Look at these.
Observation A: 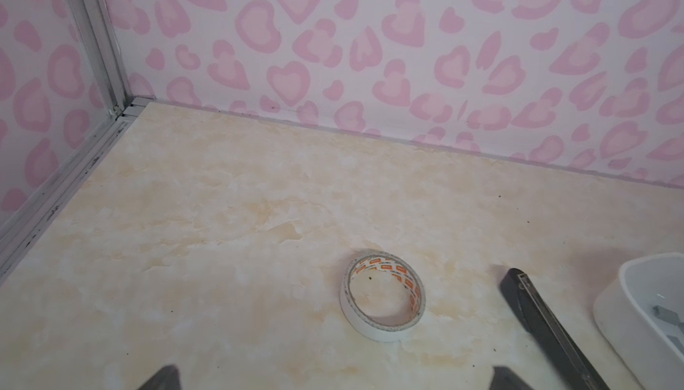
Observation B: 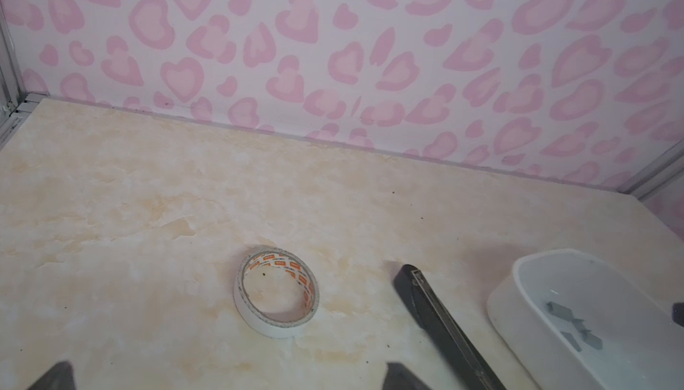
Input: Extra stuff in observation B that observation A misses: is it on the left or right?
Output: right
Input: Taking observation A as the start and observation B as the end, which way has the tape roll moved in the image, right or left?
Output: left
